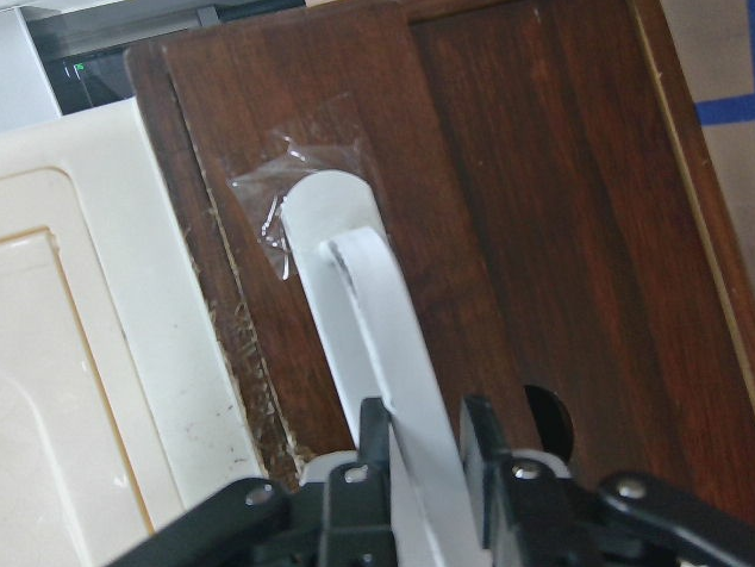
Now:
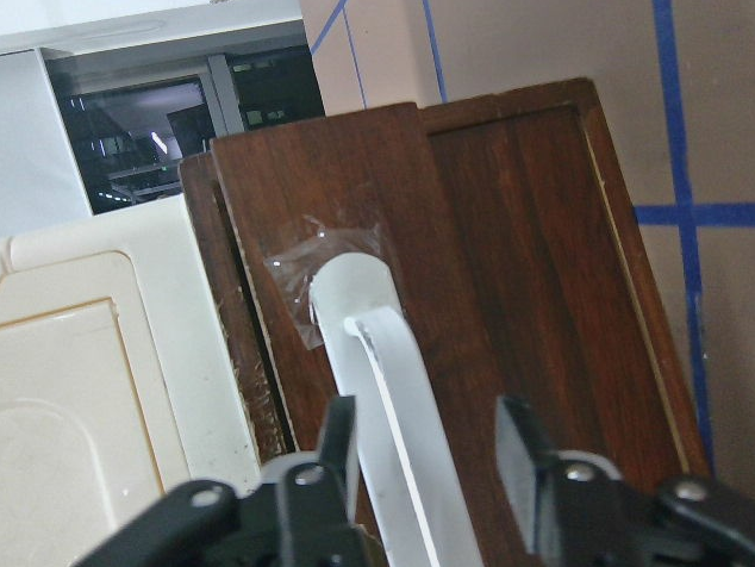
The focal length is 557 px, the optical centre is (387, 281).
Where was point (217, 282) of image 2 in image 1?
[182, 204]
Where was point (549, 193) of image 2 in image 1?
[593, 87]
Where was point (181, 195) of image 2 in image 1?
[133, 98]
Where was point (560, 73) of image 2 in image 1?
out of view
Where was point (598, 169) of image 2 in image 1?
[652, 57]
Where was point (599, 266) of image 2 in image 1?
[655, 176]
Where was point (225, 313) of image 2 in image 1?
[194, 242]
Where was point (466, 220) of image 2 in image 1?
[492, 122]
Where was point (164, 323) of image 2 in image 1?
[119, 257]
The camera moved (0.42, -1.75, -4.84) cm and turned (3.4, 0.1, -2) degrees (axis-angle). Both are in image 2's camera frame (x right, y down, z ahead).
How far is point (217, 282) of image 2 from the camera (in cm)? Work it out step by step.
Same point in image 1: (182, 204)
Lens distortion: small
With the camera's turn undone = (182, 204) rotated by (-3.4, -0.1, 2) degrees = (185, 230)
Shift in y = 230 − 282 = -52 px
Pixels from centre = 230 − 281 = -51 px
Depth = (focal length × move down − pixels from centre × move ahead) / shift = (557 × (-1.75) − (-51) × (-4.84)) / (-52) = (-974.75 − 246.84) / (-52) = -1221.59 / (-52) = 23.5 cm
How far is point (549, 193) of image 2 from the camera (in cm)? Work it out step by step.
Same point in image 1: (593, 87)
Lens distortion: small
With the camera's turn undone = (593, 87) rotated by (-3.4, -0.1, 2) degrees = (594, 131)
Shift in y = 131 − 193 = -62 px
Pixels from centre = 131 − 281 = -150 px
Depth = (focal length × move down − pixels from centre × move ahead) / shift = (557 × (-1.75) − (-150) × (-4.84)) / (-62) = (-974.75 − 726) / (-62) = -1700.75 / (-62) = 27.4 cm
